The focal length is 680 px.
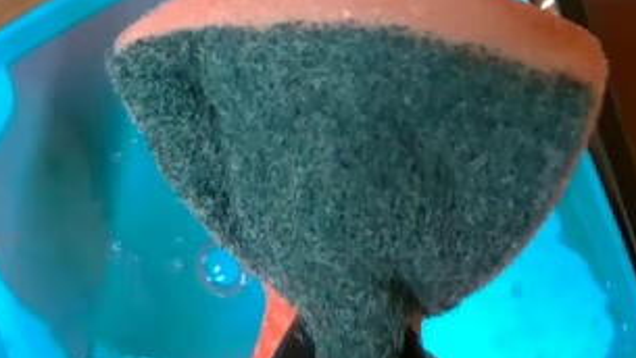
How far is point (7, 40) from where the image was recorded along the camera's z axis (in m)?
0.410

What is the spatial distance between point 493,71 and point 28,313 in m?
0.459

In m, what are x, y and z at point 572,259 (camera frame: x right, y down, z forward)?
(0.115, 0.036, 0.307)

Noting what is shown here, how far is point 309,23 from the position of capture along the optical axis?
0.066m

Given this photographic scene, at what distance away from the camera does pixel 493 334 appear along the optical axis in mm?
331

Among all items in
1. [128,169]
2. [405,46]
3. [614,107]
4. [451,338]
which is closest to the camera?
[405,46]

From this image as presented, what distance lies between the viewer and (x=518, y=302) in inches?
12.67

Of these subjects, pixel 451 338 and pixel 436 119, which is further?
pixel 451 338

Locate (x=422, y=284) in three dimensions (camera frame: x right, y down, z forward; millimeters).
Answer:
(12, 11, 76)

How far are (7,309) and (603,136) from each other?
1.284 ft

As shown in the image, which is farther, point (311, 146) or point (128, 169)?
point (128, 169)

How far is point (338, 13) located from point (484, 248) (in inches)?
1.18

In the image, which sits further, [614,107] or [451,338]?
[451,338]

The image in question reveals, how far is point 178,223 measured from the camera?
1.301 ft

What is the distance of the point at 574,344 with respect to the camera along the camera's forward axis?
12.43 inches

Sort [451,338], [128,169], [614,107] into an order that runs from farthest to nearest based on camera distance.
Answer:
1. [128,169]
2. [451,338]
3. [614,107]

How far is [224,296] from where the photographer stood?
15.50 inches

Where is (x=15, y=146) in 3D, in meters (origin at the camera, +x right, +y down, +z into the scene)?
(-0.192, -0.022, 0.438)

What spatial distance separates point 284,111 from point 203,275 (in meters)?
0.338

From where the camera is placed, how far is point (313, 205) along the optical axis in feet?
0.239

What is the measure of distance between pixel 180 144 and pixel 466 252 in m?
0.034

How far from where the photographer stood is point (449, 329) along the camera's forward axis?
0.340 meters
